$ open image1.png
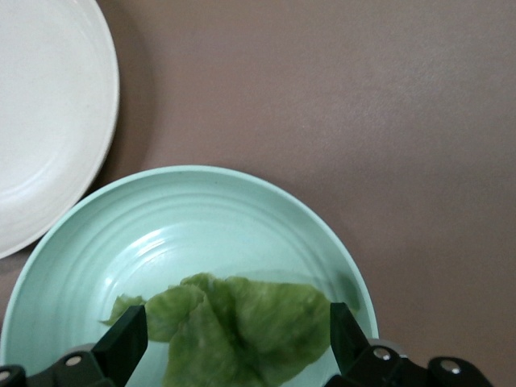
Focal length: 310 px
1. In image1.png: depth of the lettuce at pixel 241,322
~162mm
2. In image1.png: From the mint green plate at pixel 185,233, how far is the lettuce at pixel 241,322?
~59mm
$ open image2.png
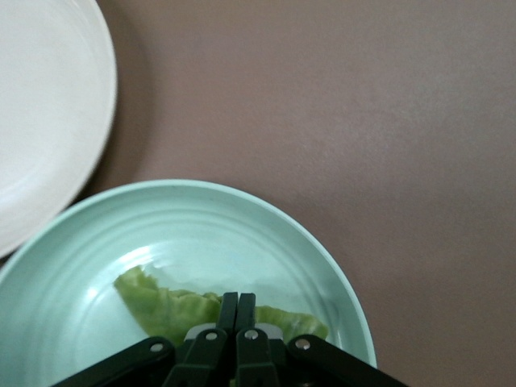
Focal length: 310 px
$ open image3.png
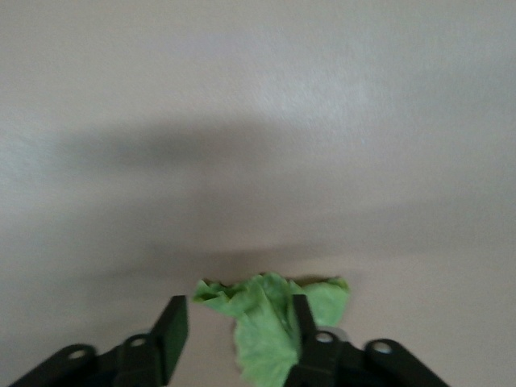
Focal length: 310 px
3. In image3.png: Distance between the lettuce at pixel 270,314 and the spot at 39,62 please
~222mm
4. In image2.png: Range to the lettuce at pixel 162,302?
~157mm
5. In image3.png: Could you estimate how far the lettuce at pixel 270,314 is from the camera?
~218mm
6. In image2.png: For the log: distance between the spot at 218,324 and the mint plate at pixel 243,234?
~54mm
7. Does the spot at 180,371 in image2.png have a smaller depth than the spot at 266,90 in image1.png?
yes
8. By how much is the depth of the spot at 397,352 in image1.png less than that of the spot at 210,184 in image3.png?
107mm
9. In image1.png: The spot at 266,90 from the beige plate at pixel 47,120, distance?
~135mm
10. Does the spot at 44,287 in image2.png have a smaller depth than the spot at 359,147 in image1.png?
yes
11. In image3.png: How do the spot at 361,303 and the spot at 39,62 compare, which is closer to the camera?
the spot at 39,62
